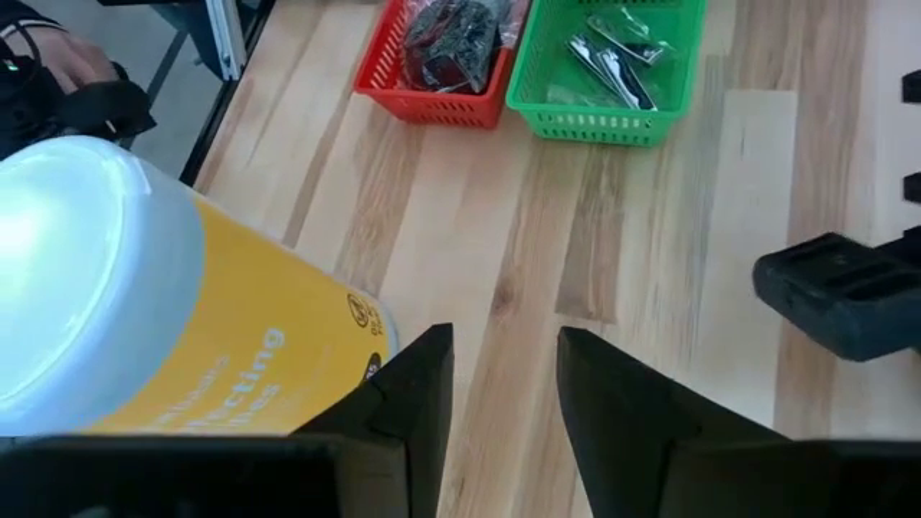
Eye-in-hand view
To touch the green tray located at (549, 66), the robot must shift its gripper 5.8 centimetres right, 6.9 centimetres up and 30.0 centimetres forward.
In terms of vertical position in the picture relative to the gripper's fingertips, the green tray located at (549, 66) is further up.
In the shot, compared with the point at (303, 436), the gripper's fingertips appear higher.
